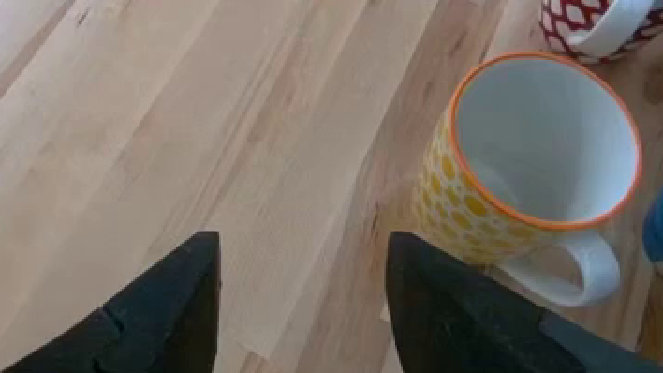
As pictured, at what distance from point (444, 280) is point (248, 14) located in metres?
0.350

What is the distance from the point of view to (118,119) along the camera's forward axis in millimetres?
365

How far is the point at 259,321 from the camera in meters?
0.334

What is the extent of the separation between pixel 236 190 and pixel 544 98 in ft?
0.570

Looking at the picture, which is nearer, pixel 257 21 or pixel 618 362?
pixel 618 362

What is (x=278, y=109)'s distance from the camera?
382mm

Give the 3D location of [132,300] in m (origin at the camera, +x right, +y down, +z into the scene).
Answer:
(-0.025, 0.014, 0.074)

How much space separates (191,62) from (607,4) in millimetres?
247

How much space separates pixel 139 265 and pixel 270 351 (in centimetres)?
8.7

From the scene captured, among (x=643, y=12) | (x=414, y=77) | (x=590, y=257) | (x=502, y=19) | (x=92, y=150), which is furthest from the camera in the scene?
(x=502, y=19)

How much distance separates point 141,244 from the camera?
0.340 metres

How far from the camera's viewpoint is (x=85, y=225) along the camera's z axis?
1.112 ft

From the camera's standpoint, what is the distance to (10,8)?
38.3 cm

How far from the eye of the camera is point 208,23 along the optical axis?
0.399 metres

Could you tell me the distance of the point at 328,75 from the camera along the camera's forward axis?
1.298 ft

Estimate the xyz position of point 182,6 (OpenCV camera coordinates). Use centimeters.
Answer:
(-10.2, -12.3, 40.1)

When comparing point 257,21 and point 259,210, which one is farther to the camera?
point 257,21

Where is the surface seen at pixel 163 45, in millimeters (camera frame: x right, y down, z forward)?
(-111, -93, 388)

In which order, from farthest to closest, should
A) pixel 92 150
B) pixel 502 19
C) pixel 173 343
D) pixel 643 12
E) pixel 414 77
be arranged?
1. pixel 502 19
2. pixel 414 77
3. pixel 92 150
4. pixel 643 12
5. pixel 173 343

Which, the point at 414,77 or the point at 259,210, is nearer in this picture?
the point at 259,210

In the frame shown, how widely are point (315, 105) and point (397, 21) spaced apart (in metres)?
0.089

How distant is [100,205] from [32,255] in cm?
4.7

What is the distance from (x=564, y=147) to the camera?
1.049ft
